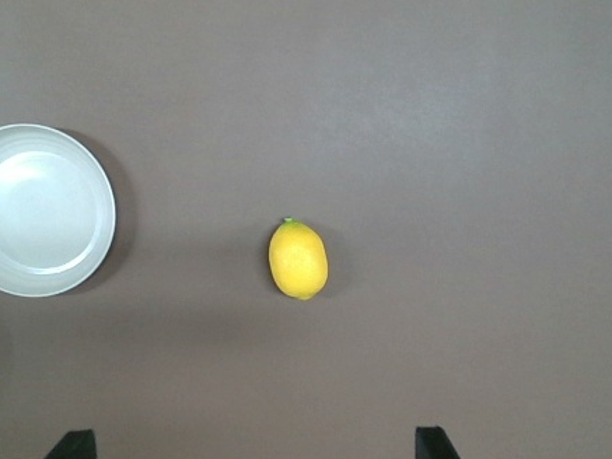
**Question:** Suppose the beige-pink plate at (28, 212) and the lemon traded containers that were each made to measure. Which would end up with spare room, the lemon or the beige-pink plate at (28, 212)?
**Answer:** The lemon

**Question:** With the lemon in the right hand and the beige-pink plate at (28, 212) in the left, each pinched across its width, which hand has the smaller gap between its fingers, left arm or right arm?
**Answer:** Right arm

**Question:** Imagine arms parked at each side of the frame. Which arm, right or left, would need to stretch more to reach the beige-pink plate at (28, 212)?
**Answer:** Right

